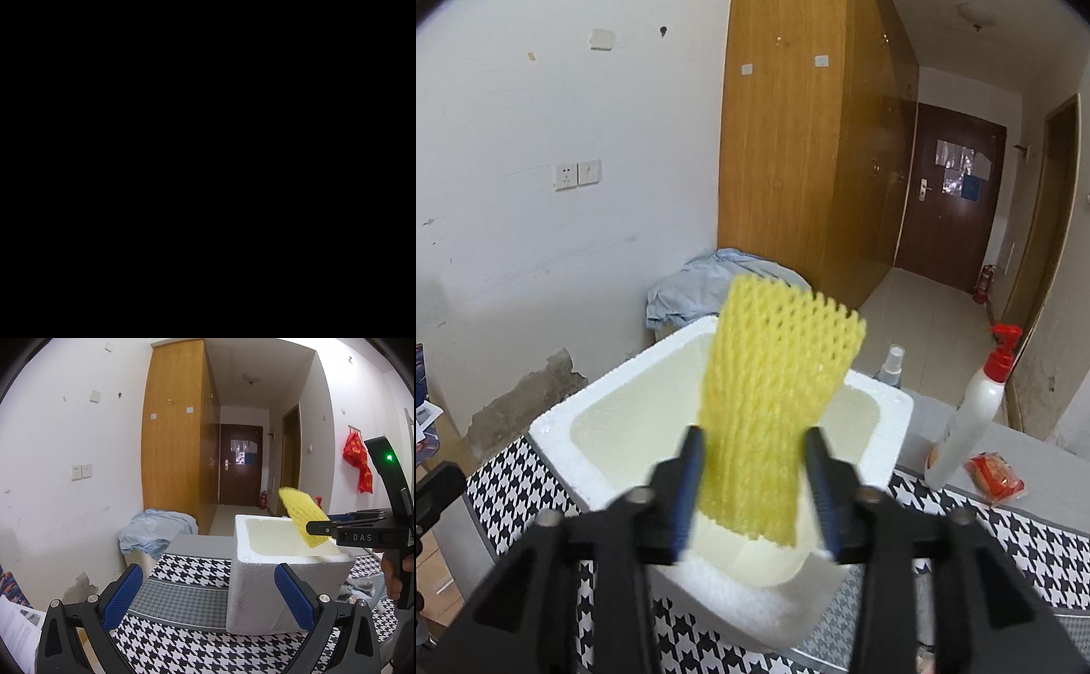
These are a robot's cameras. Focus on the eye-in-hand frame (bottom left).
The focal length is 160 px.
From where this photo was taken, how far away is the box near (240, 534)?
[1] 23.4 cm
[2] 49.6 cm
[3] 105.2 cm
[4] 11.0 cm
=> 1
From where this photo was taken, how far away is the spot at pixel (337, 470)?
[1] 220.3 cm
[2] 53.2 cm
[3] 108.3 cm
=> 3
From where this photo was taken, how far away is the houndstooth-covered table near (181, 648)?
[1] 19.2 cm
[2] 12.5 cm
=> 1
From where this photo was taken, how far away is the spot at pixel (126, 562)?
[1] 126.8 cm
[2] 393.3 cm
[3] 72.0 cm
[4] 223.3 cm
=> 1
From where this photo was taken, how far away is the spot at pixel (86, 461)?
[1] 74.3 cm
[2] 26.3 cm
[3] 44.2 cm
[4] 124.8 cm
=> 1
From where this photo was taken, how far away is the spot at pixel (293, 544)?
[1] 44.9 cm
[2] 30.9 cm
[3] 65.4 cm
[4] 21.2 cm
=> 2
